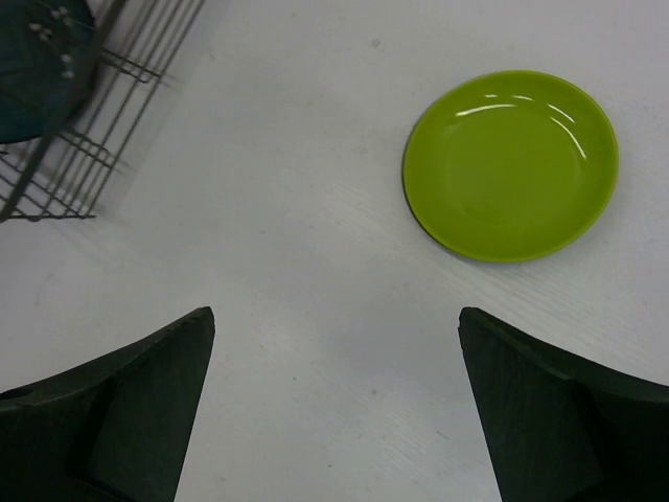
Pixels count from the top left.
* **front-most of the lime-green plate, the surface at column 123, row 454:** surface at column 123, row 454
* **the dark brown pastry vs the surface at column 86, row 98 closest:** not in frame
